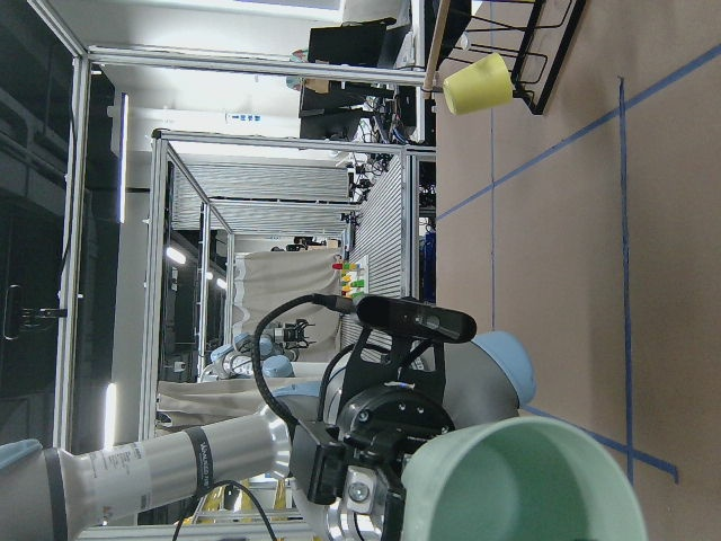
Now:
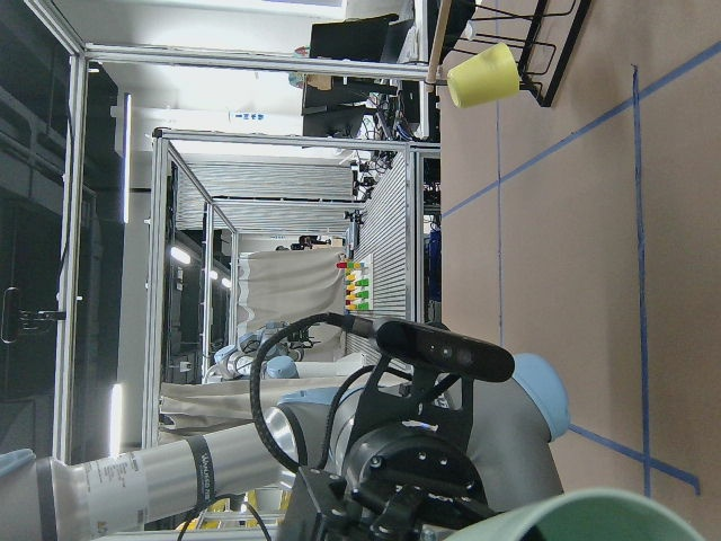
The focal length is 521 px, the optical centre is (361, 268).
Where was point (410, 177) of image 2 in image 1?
[406, 180]
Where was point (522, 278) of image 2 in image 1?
[513, 280]
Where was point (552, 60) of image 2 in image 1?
[544, 70]
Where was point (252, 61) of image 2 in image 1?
[252, 65]
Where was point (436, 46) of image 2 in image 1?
[433, 53]
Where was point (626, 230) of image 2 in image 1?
[612, 233]
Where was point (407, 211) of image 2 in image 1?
[402, 213]
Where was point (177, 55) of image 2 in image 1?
[178, 59]
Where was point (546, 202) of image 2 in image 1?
[537, 206]
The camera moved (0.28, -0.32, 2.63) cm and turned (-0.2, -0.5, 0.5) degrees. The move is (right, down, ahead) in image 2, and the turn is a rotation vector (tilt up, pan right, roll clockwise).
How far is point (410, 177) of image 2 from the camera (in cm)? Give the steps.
In image 1: (406, 180)
Lens distortion: small
Without the rotation = (406, 180) rotated by (0.2, 0.5, -0.5) degrees = (410, 178)
Shift in y = 178 − 177 = 1 px, too small to triangulate
Depth by eye ≈ 203.4 cm
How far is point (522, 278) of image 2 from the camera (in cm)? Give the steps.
In image 1: (513, 280)
Lens distortion: small
Without the rotation = (513, 280) rotated by (0.2, 0.5, -0.5) degrees = (518, 277)
Shift in x = 518 − 522 = -4 px, too small to triangulate
Depth by eye ≈ 88.2 cm
